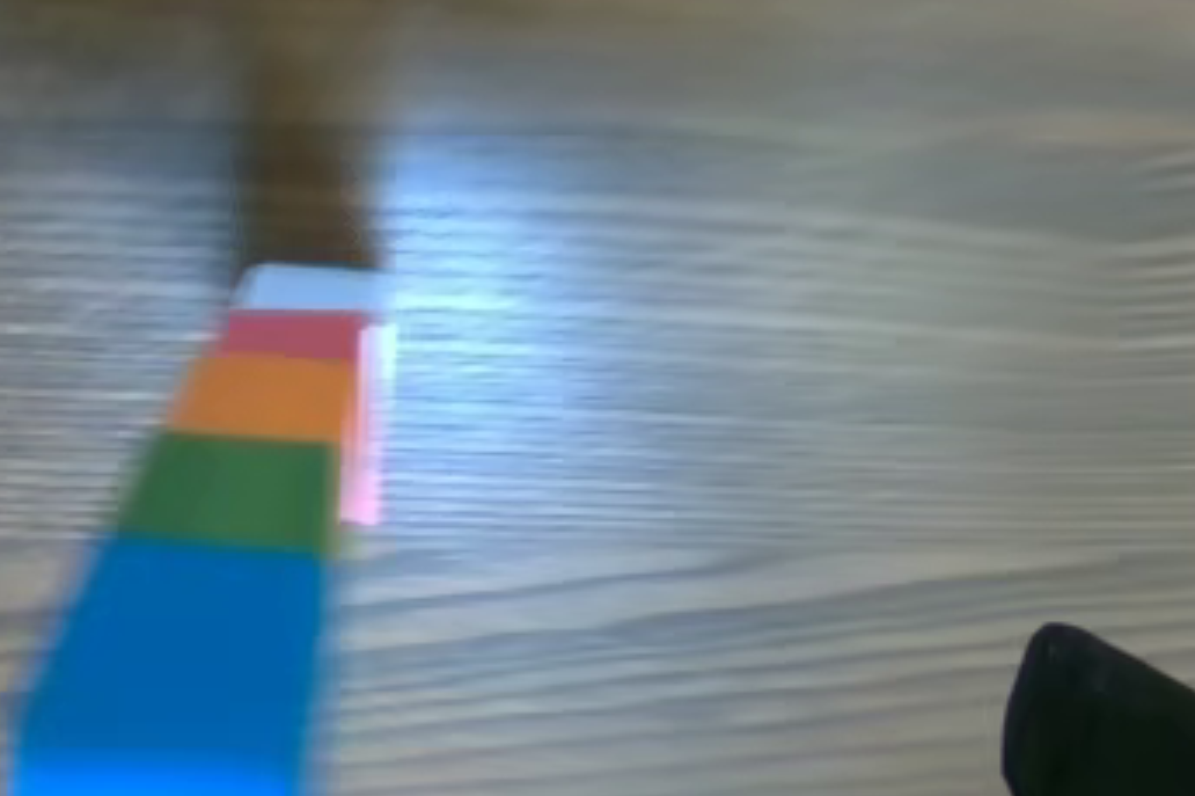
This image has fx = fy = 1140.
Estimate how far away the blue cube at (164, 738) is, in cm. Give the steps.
Real span ~ 2.6 cm
Edges: (17, 729), (309, 747)
Span in pixels = sqrt((309 - 17)**2 + (747 - 729)**2) = 293 px
Distance from the camera = focal length * real span / span in pixels = 1140 * 2.6 / 293 = 10.1 cm
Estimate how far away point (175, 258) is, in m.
0.215
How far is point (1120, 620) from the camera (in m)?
0.252
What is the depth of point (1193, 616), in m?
0.253
